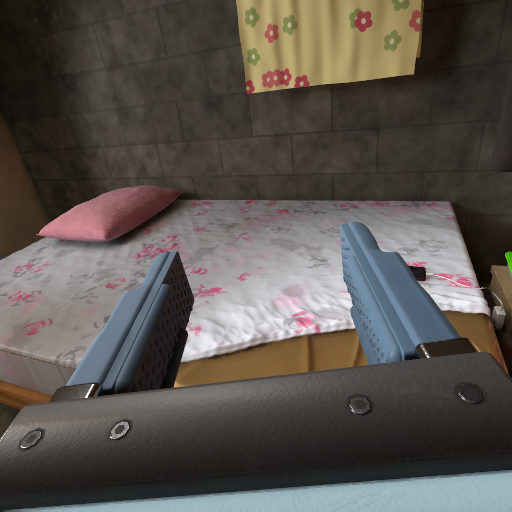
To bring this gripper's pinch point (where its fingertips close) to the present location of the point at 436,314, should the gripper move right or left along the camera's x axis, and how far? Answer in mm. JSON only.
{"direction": "right", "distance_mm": 43}

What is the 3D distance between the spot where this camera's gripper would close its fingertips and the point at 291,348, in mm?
714

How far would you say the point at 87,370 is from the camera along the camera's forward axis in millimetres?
91

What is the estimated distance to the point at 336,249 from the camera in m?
1.235

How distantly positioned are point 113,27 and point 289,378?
212.5 cm

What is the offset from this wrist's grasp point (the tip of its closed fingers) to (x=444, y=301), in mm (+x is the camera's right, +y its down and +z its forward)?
(496, 117, 739)

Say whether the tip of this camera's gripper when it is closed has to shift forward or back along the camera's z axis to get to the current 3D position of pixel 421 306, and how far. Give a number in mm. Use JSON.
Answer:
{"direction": "back", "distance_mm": 65}

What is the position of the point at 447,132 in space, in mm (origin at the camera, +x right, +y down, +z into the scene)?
(797, -514, 1402)

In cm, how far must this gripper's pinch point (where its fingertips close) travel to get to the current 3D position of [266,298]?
86.5

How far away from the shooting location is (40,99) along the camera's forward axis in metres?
2.061

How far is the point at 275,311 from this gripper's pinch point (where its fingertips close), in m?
0.802

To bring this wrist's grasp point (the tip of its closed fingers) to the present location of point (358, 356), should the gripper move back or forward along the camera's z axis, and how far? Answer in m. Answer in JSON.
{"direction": "forward", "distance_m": 0.622}

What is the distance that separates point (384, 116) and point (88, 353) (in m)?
1.614

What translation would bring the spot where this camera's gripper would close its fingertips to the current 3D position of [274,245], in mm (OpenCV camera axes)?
(70, -45, 1171)

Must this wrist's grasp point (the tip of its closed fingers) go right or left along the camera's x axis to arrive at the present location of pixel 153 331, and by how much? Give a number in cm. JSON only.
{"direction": "left", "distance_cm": 3.5}

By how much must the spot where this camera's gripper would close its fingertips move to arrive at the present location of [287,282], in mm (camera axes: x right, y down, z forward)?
(97, 80, 919)

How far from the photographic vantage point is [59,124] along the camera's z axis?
6.892 ft

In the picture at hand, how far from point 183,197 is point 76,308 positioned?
1083 millimetres

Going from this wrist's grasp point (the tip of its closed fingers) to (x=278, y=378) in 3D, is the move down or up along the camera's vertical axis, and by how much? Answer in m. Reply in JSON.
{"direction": "down", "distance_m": 0.020}

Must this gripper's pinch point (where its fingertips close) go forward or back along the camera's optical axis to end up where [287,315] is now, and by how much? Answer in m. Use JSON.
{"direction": "forward", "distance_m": 0.763}
